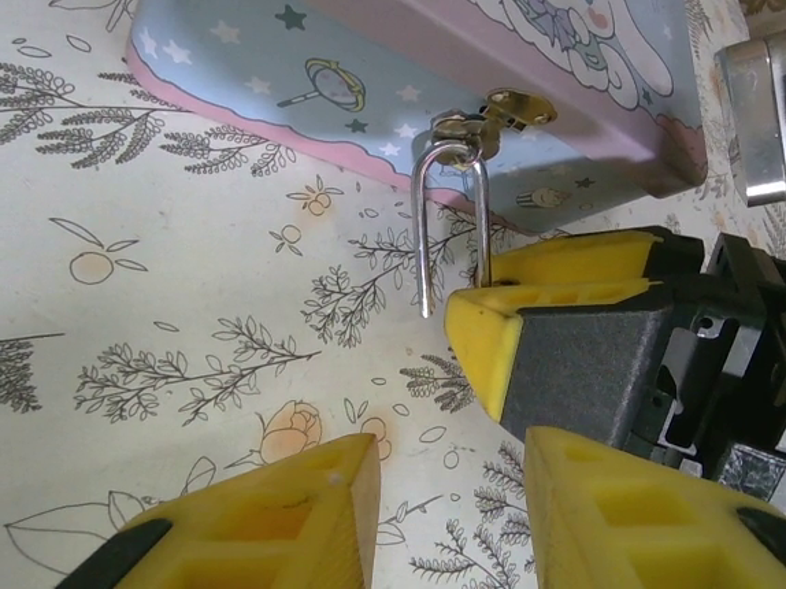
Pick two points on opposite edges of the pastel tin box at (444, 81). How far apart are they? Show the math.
Physical size ≈ 18.3 cm
Edges: (140, 81), (696, 81)
Size in the image = 696 - 140 = 556 px
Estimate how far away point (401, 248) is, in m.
0.19
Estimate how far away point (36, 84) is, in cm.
12.6
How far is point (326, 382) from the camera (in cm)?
15.6
